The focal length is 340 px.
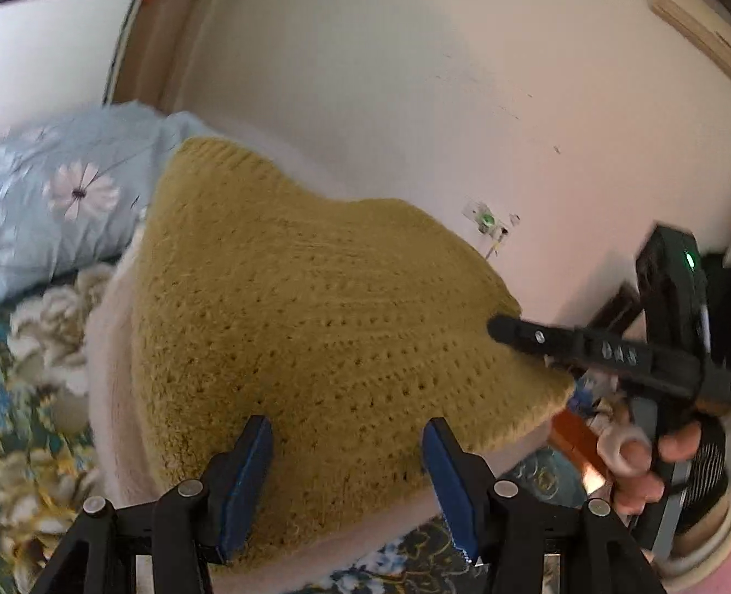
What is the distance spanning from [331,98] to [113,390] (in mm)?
2029

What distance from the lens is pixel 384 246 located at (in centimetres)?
21.0

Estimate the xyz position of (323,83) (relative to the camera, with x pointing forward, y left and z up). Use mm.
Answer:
(1725, 225, 1304)

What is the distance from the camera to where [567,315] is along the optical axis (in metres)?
1.421

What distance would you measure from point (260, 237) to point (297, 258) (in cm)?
2.2

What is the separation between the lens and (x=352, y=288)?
0.563 ft

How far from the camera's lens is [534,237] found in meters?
1.418

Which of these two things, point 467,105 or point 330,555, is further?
point 467,105

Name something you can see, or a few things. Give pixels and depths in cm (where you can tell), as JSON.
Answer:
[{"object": "mustard-yellow knitted sweater", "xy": [325, 334], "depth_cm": 14.7}, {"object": "fluffy cream garment", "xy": [111, 400], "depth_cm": 11.0}, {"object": "light blue daisy-print duvet", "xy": [7, 219]}]

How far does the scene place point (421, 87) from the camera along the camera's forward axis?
4.815 feet

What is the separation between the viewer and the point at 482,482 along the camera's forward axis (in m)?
0.077

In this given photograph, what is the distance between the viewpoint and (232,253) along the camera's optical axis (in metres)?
0.150

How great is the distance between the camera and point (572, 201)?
50.12 inches

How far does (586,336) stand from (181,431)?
0.205 meters

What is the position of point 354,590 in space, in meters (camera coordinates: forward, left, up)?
(0.205, 0.006, -0.249)

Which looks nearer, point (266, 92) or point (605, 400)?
point (605, 400)

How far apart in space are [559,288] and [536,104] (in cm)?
87.5
